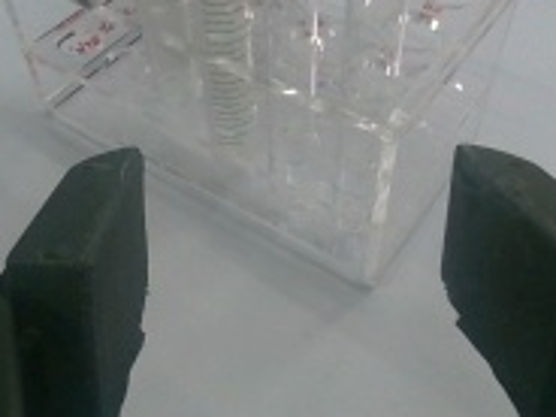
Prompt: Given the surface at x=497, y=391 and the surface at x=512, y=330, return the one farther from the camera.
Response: the surface at x=497, y=391

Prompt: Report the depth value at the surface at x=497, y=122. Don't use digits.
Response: ten inches

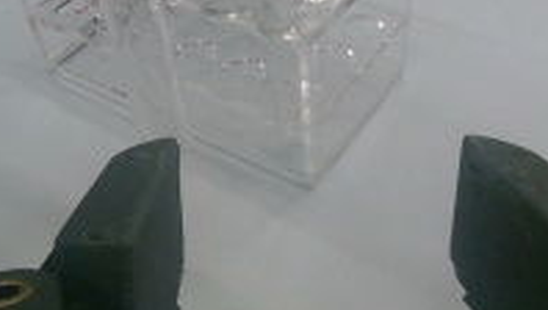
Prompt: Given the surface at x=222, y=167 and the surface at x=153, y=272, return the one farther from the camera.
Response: the surface at x=222, y=167

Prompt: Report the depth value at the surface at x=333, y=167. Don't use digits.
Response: ten inches

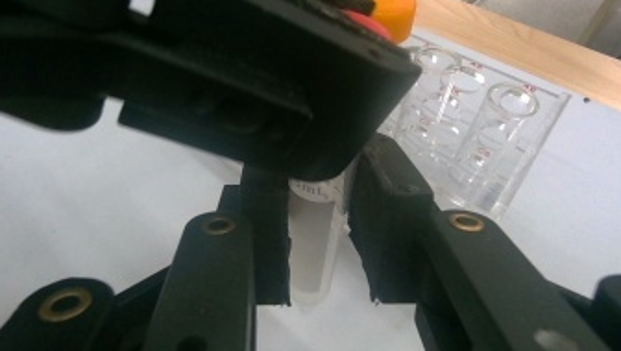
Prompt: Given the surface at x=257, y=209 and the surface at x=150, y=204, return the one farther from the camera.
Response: the surface at x=150, y=204

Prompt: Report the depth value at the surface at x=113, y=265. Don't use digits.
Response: eight inches

